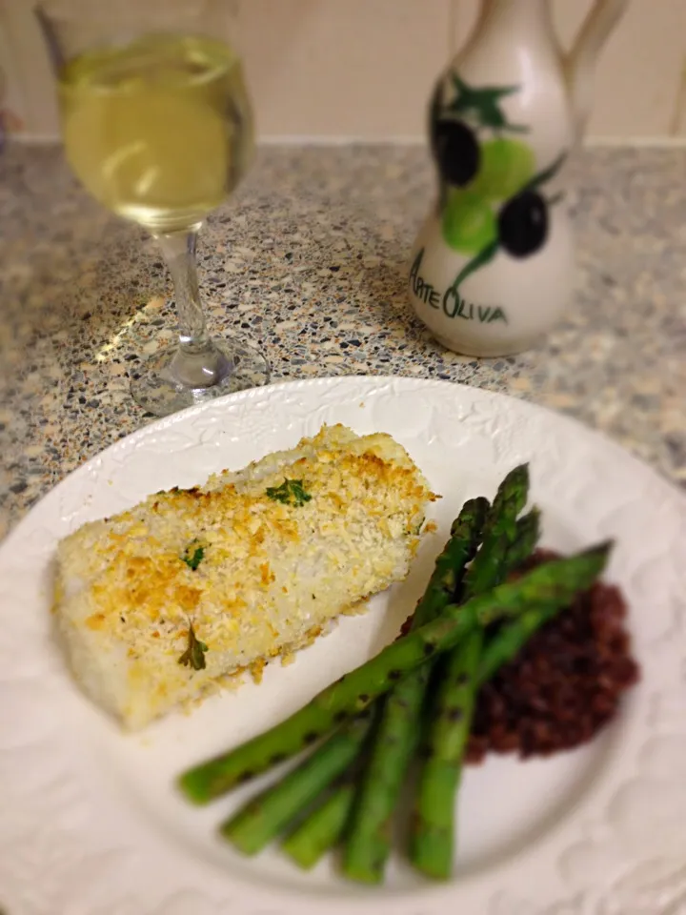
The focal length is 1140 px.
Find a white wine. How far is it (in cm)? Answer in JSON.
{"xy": [158, 128], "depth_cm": 38.8}
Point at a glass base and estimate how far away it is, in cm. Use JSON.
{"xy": [183, 396], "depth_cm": 50.1}
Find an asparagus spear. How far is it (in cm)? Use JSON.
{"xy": [390, 671], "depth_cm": 36.8}
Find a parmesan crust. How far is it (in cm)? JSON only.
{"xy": [234, 571], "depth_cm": 39.4}
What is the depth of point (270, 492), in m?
0.417
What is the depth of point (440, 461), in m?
0.445
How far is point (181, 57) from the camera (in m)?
0.393
